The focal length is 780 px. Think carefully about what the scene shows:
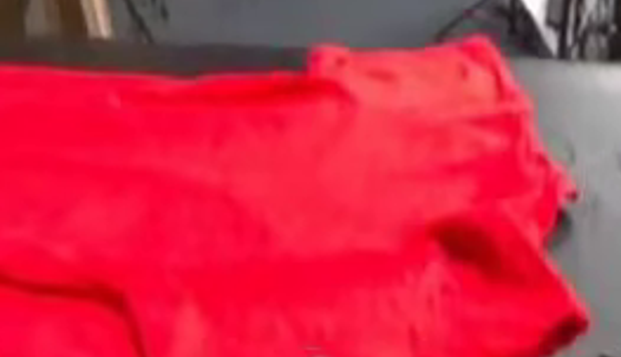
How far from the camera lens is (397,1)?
4.067 meters

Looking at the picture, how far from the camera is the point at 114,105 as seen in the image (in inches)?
20.07

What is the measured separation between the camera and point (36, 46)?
683 mm

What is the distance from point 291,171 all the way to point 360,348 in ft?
0.500

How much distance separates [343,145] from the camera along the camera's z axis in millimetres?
442

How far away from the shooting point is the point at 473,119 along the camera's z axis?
1.502ft

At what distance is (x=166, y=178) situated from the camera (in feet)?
1.356

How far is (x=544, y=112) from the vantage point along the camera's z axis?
500 millimetres

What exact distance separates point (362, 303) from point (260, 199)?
0.105 meters

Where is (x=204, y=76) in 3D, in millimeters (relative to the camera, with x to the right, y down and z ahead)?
(-76, -75, 593)

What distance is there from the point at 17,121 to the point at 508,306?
12.84 inches

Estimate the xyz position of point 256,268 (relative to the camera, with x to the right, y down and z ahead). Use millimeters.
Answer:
(-21, 38, 332)

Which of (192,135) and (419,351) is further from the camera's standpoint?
(192,135)

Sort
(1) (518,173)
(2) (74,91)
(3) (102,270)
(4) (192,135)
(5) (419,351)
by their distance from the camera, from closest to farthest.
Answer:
(5) (419,351), (3) (102,270), (1) (518,173), (4) (192,135), (2) (74,91)

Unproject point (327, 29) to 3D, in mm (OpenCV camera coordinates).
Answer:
(89, -690, 3660)

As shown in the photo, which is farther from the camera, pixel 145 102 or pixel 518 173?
pixel 145 102

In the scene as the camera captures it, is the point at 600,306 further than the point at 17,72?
No

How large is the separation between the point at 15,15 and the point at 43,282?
43.40 inches

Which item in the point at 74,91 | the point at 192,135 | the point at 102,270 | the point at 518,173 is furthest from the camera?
the point at 74,91

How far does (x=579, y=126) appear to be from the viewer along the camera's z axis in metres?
0.473

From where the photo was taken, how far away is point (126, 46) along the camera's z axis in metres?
0.672

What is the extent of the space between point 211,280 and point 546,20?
298.9 cm

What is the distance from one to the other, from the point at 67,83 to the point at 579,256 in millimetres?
360
